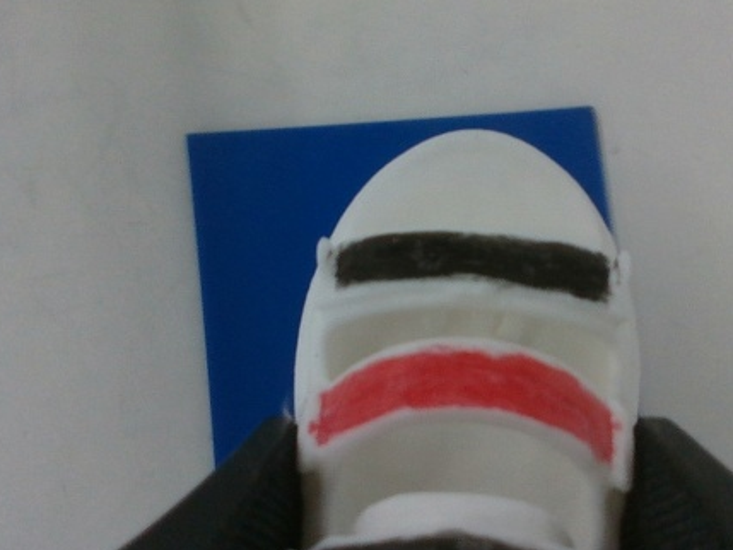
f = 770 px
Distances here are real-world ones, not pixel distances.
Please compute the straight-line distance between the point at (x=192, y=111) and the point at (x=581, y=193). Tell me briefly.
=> About 10.0 cm, straight-line.
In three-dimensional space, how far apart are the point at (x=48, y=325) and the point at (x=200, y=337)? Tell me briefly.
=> 3.5 cm
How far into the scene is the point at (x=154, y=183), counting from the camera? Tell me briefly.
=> Roughly 19.5 cm.
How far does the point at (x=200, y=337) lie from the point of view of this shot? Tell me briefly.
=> The camera is 19.1 cm from the point at (x=200, y=337).
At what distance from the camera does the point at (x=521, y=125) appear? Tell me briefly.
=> The camera is 19.9 cm from the point at (x=521, y=125).
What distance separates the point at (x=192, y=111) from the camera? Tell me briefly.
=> Estimated at 19.7 cm.
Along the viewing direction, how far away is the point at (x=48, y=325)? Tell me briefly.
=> It's 19.1 cm away.
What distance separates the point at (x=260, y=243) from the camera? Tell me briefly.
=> Roughly 19.3 cm.
